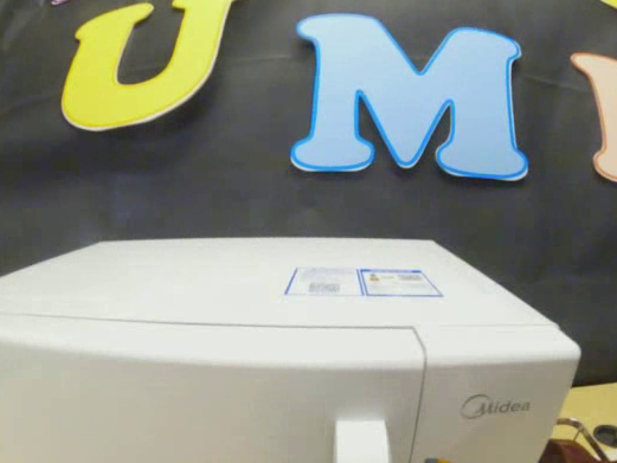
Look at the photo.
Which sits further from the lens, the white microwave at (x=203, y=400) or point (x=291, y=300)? Probably point (x=291, y=300).
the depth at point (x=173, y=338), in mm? I'd estimate 148 millimeters.
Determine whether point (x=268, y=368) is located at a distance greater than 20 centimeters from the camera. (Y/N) N
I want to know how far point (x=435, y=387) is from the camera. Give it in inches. The camera is 5.3 inches from point (x=435, y=387).
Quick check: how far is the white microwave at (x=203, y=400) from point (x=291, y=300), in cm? The distance is about 7.9 centimeters.
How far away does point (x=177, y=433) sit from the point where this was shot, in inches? That's 5.6 inches.
